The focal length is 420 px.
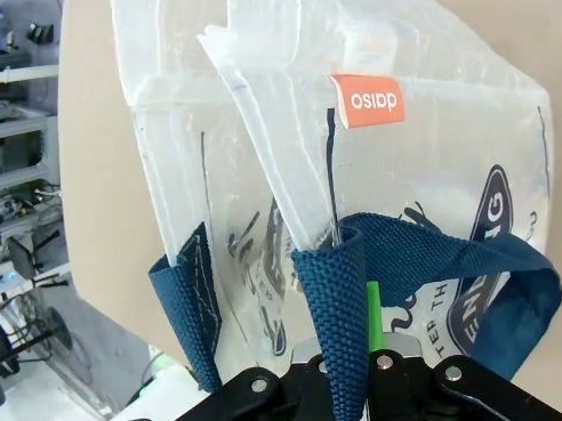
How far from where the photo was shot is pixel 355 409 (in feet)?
0.296

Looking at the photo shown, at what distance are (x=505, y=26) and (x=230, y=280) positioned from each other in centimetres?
31.2

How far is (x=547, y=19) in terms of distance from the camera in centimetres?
27.0

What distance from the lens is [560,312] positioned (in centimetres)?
30.0

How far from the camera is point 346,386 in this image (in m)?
0.091

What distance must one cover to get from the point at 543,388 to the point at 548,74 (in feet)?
0.939

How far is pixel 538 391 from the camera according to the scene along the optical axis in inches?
12.48

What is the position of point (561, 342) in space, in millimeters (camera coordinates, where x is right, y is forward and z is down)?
(250, 301, 118)

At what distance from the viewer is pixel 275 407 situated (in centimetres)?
9.2

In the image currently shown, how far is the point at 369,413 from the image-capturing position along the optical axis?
0.085m

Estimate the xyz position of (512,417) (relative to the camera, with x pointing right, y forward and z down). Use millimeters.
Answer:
(51, 75, 46)

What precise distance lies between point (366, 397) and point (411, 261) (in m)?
0.052

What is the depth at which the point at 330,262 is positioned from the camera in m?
0.092

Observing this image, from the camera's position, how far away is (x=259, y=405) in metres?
0.089

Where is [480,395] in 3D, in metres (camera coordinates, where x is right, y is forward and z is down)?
(0.047, 0.084, 0.044)

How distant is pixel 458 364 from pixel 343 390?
3.2 cm

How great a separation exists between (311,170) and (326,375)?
0.051m
